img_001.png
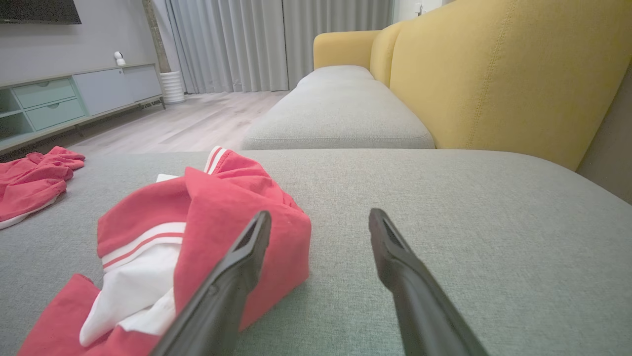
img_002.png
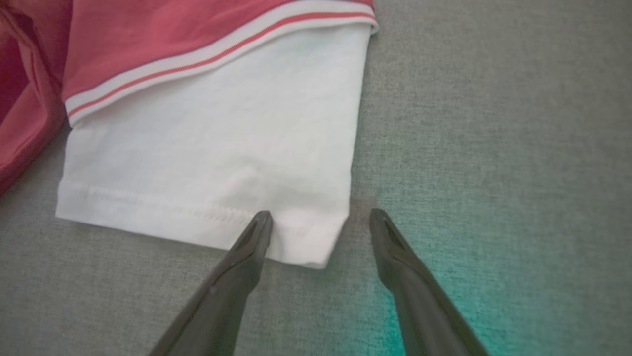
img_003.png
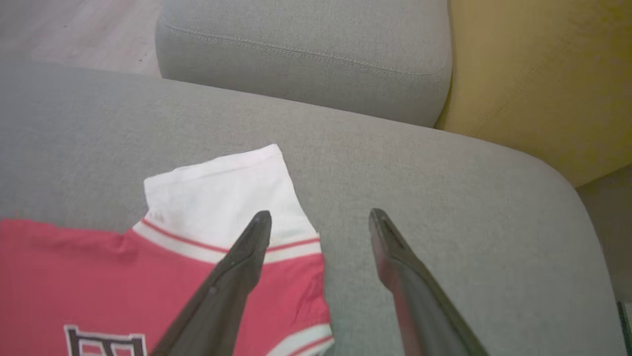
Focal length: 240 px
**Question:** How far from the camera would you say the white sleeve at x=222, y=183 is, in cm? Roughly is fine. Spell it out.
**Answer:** twenty-three centimetres

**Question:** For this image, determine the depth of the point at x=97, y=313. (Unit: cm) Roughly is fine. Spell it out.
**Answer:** seventeen centimetres

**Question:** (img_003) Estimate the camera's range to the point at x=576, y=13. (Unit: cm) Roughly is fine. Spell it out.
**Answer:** twenty-five centimetres

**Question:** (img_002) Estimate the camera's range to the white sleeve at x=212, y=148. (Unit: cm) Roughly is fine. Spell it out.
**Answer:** eleven centimetres

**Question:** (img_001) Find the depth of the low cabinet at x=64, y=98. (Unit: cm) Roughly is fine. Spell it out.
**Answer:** one hundred seventy-four centimetres

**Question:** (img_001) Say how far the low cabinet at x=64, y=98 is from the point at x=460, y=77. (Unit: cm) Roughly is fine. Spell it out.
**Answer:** two hundred fifty-eight centimetres

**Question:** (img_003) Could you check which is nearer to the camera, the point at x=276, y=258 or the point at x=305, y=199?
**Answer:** the point at x=276, y=258

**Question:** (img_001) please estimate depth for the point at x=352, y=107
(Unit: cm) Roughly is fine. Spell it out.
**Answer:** eighty centimetres

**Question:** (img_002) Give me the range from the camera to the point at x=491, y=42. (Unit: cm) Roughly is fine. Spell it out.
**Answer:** twelve centimetres

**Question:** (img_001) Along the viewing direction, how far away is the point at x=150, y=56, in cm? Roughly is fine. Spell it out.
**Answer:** three hundred four centimetres

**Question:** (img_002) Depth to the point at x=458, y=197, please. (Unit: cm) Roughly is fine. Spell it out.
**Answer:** ten centimetres

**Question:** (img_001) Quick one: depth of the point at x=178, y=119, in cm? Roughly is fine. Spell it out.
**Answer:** two hundred forty-one centimetres

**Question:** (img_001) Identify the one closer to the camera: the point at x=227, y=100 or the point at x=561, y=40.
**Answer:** the point at x=561, y=40

